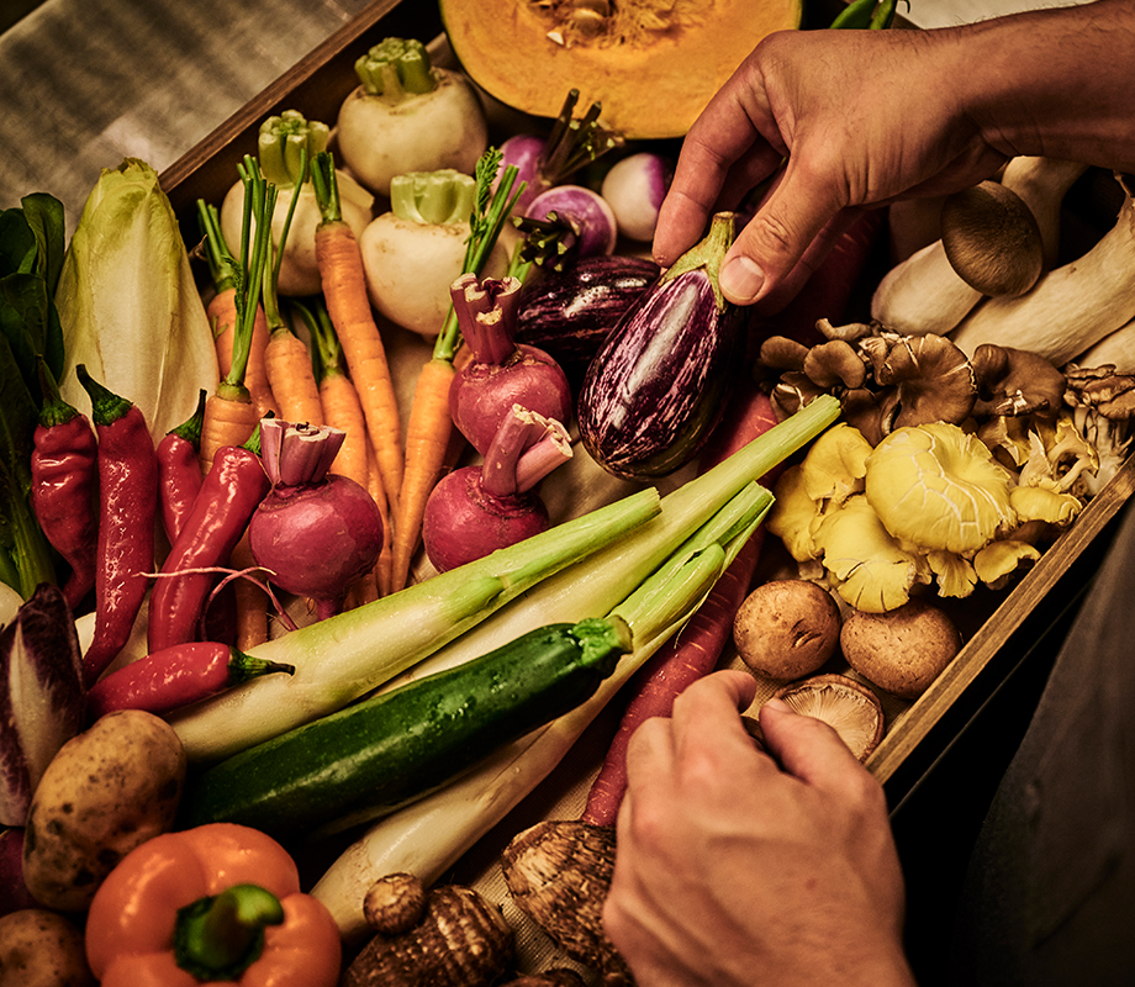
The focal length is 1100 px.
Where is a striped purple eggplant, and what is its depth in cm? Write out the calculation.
Position in the image: (666, 368)
Edges: (617, 474), (730, 212)
Size in the image = √((730 - 617)² + (474 - 212)²) = 285 px
Actual size ≈ 11.0 cm
Depth = focal length · actual size / size in the image = 1100 · 11.0 / 285 = 42.5 cm
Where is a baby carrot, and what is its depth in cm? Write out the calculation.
Position in the image: (355, 323)
Edges: (316, 156), (395, 496)
Size in the image = √((395 - 316)² + (496 - 156)²) = 349 px
Actual size ≈ 15.3 cm
Depth = focal length · actual size / size in the image = 1100 · 15.3 / 349 = 48.2 cm
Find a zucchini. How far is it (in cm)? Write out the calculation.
Position in the image: (407, 735)
Edges: (185, 824), (629, 639)
Size in the image = √((629 - 185)² + (824 - 639)²) = 481 px
Actual size ≈ 16.2 cm
Depth = focal length · actual size / size in the image = 1100 · 16.2 / 481 = 37.0 cm
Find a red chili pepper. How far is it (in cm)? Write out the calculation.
Position in the image: (120, 522)
Edges: (93, 682), (125, 399)
Size in the image = √((125 - 93)² + (682 - 399)²) = 285 px
Actual size ≈ 10.8 cm
Depth = focal length · actual size / size in the image = 1100 · 10.8 / 285 = 41.7 cm
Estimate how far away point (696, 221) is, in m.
0.46
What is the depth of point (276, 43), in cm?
58.3
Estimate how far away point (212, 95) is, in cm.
57.0
